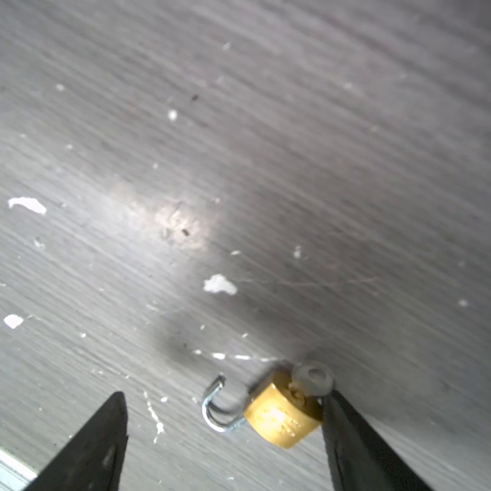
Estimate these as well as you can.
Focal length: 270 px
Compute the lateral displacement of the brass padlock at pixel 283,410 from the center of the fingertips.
Right 2cm.
